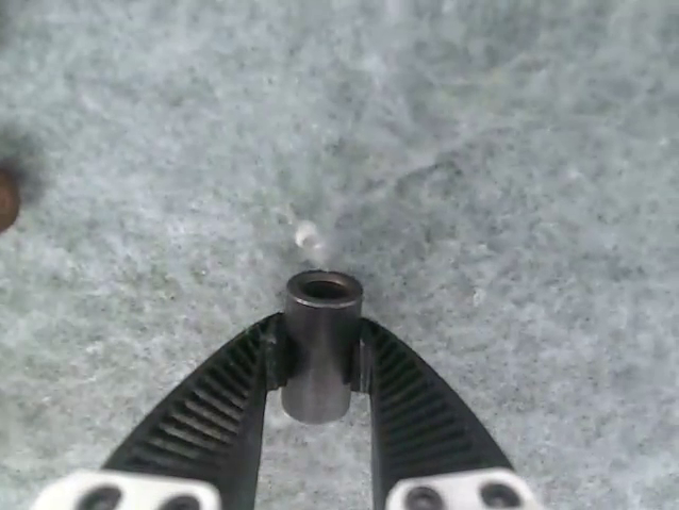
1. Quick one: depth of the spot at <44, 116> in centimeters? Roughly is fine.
about 11cm
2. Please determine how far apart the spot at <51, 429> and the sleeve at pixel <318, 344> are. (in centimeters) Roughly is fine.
about 9cm
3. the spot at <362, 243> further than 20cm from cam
no
